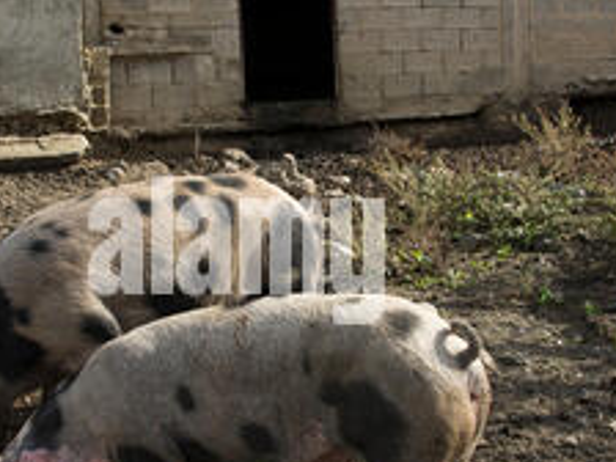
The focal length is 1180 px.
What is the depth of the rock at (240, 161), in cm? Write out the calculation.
Opposite edges: (221, 161), (258, 164)
Actual size ≈ 30.7 cm
Size in pixels = √((258 - 221)² + (164 - 161)²) = 37 px
Depth = focal length × actual size / size in pixels = 1180 × 30.7 / 37 = 979.1 cm
